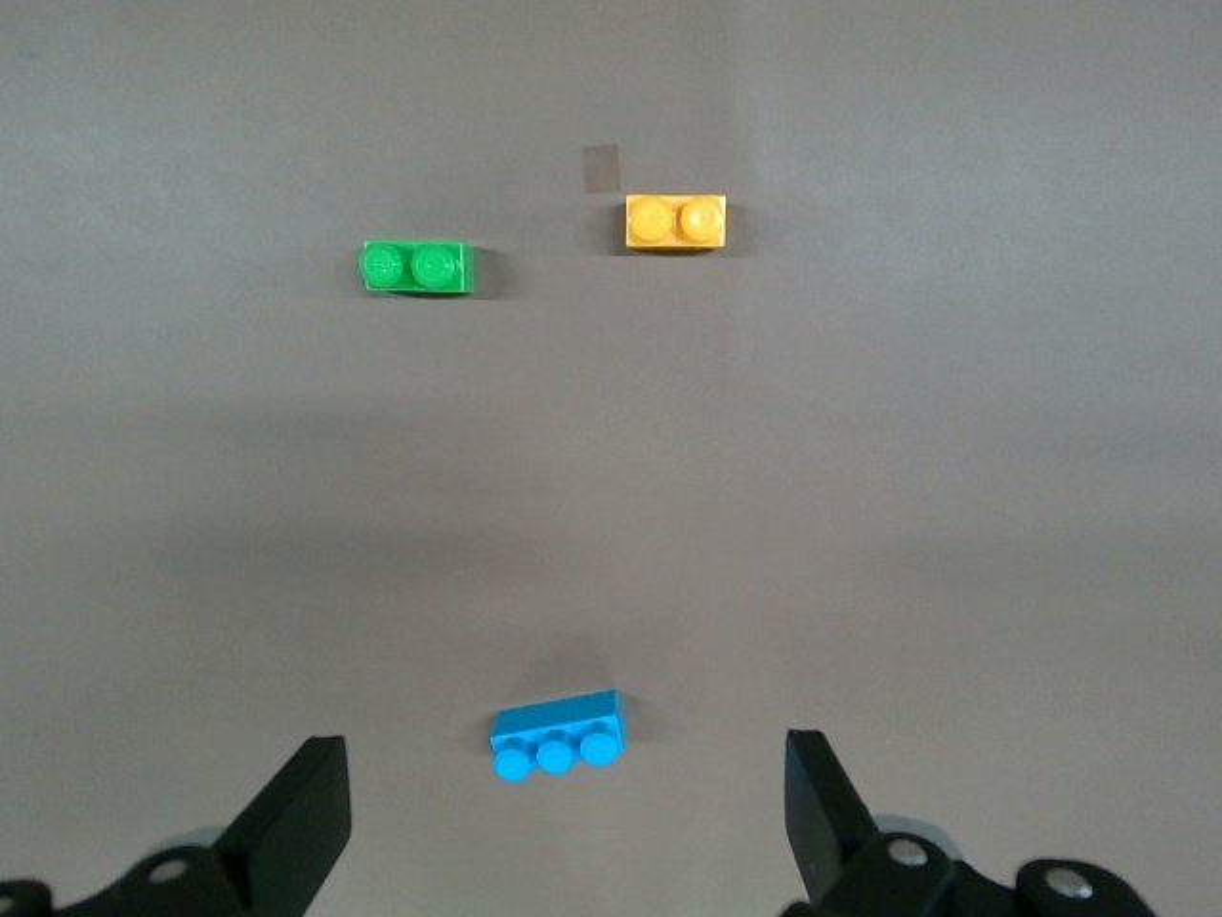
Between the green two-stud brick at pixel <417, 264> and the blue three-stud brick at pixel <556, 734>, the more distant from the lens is the blue three-stud brick.
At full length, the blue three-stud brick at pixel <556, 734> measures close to 10 centimetres.
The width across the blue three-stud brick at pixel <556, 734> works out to 5 centimetres.
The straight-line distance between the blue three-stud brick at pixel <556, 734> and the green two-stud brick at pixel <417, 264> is 34 centimetres.
